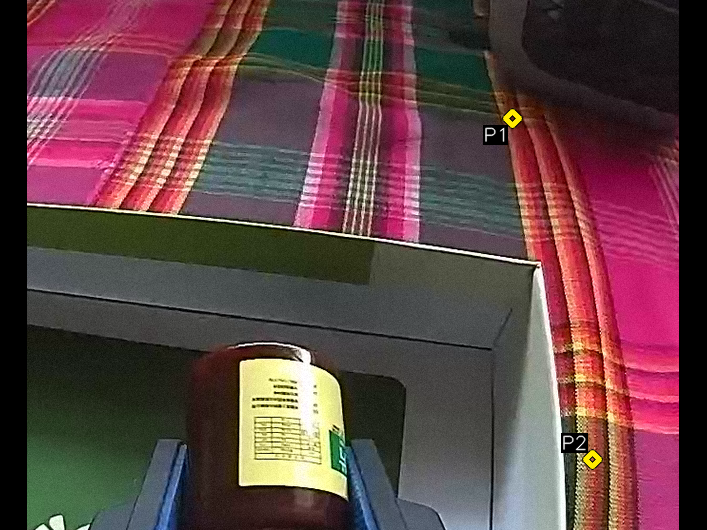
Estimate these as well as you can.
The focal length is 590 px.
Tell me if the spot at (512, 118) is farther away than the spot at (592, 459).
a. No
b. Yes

b. Yes

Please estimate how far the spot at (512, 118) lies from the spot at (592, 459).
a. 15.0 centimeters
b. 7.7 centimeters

a. 15.0 centimeters

